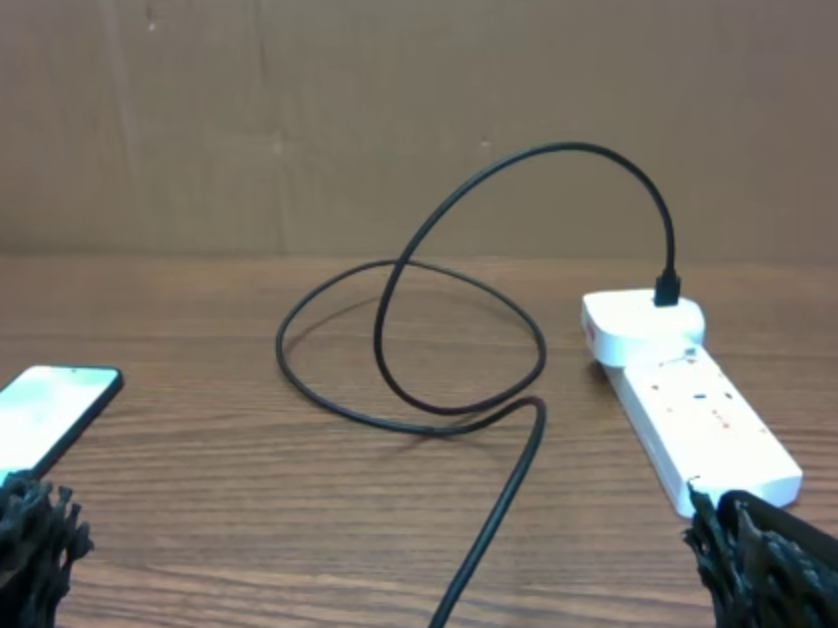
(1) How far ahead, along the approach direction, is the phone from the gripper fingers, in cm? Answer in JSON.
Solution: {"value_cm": 24.3}
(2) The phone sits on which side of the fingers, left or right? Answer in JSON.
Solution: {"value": "left"}
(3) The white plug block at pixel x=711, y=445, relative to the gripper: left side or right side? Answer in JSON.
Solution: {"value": "right"}
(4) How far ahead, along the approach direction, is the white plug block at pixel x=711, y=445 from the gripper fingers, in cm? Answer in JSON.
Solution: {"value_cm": 20.2}
